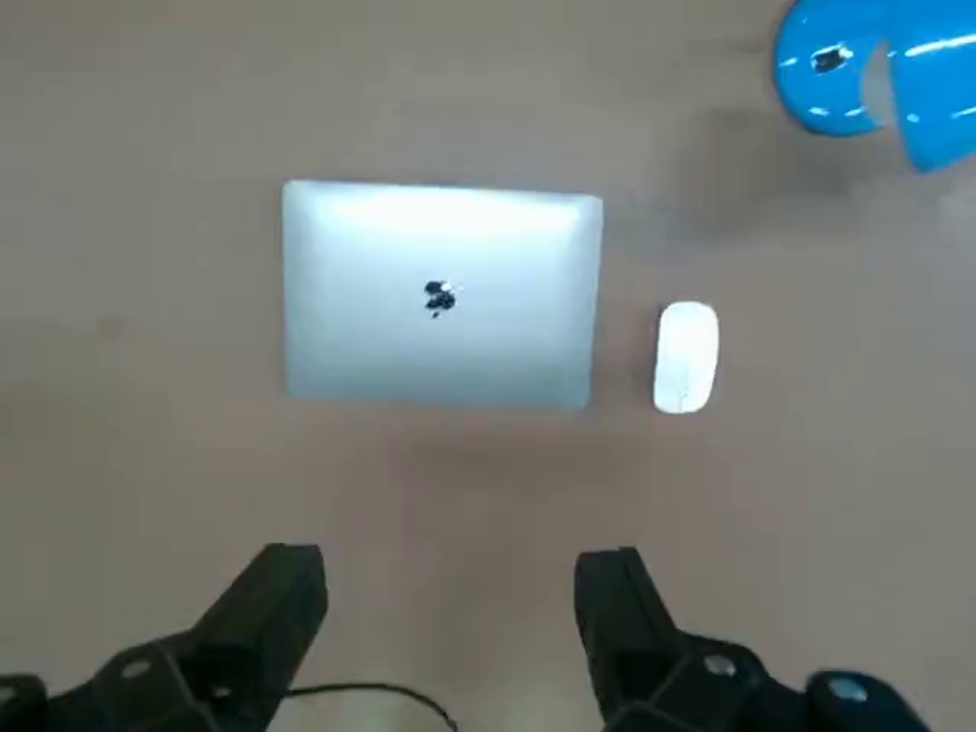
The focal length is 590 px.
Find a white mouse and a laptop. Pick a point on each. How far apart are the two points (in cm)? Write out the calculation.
White mouse: pixel (687, 366), depth ≈ 58.5 cm
Laptop: pixel (432, 296), depth ≈ 57.7 cm
Gap across the image ≈ 26.1 cm
Depth gap = 58.5 − 57.7 = 0.8 cm
Distance = √(gap across the image² + depth gap²) = √(26.1² + 0.8²) = 26.1 cm
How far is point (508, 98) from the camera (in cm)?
55.0
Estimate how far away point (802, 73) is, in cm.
53.4
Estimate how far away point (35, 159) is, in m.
0.558
